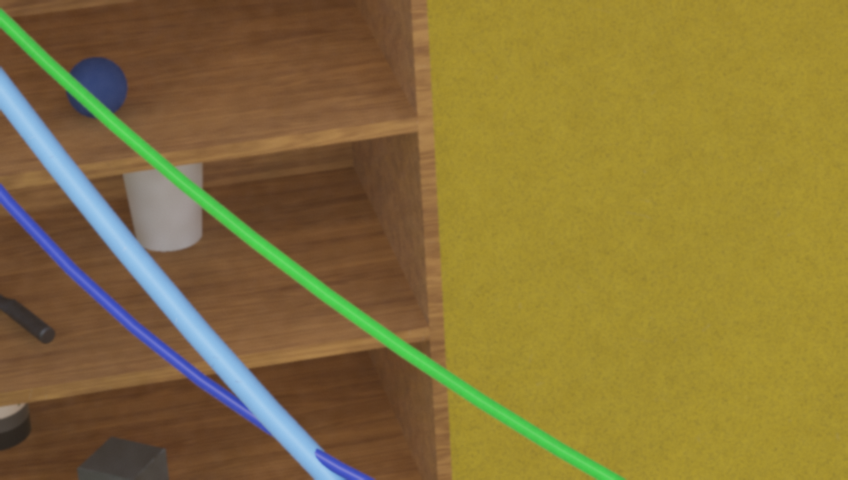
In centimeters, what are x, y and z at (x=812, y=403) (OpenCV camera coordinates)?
(37.0, 15.6, 266.9)

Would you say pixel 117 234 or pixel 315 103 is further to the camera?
pixel 315 103

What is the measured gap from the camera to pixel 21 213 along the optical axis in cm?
68.7

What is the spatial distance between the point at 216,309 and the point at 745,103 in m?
1.467

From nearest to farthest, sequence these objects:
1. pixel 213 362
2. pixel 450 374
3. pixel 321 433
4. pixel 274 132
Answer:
pixel 450 374
pixel 213 362
pixel 274 132
pixel 321 433

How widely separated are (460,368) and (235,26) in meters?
0.874

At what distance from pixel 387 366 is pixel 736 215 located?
1.019 metres

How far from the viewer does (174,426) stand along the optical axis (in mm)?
2074

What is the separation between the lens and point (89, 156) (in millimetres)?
1775

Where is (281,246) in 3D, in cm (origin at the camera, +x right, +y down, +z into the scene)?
(-10.1, 0.5, 198.6)

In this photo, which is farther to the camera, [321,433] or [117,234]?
[321,433]

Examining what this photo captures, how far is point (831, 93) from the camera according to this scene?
3279 millimetres

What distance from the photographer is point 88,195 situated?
0.668 metres

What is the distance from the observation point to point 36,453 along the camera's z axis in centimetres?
205.0

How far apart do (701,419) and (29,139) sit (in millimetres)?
2025

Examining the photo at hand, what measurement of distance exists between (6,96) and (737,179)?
2466 mm

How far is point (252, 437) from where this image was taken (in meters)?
2.055

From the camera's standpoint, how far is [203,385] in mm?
671

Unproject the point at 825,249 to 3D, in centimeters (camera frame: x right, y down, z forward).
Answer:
(42.1, 1.0, 294.1)

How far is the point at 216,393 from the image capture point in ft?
2.196

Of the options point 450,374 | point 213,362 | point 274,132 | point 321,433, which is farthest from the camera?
point 321,433

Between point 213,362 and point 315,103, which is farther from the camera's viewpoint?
point 315,103

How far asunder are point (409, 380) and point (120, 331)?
220mm
